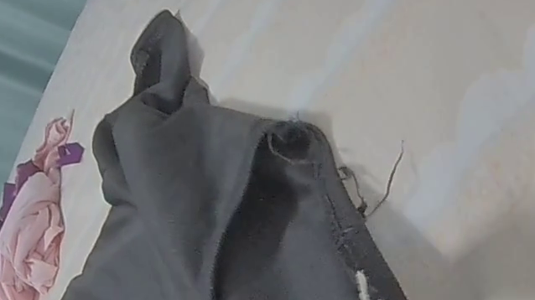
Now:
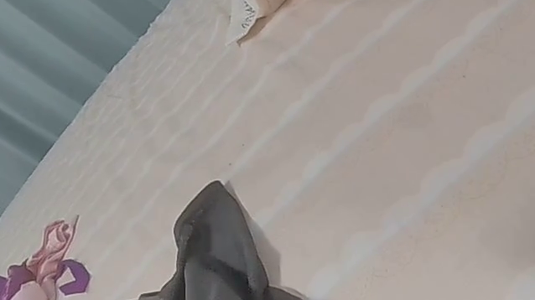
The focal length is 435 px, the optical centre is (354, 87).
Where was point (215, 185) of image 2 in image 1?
[163, 13]
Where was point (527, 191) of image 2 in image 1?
out of view
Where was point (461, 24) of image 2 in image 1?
out of view
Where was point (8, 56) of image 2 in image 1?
out of view
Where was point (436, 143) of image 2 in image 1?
out of view
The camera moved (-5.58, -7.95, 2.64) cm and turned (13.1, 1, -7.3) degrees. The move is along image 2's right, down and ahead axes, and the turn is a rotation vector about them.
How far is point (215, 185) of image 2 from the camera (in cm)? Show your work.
In image 1: (163, 13)
Lens distortion: too large to triangulate
Estimated depth ~ 33.2 cm
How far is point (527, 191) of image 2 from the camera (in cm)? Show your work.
In image 1: out of view, so can't triangulate
Estimated depth ~ 18.4 cm
